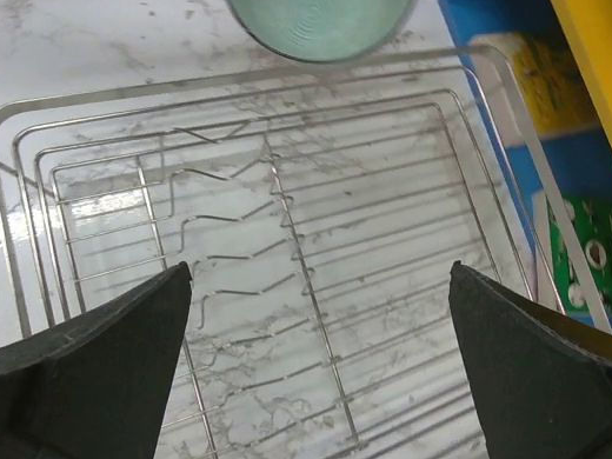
pixel (93, 104) observed depth: 0.396 meters
pixel (324, 219) depth estimate: 0.436 meters
pixel (460, 33)-pixel (98, 431) closer to camera: pixel (98, 431)
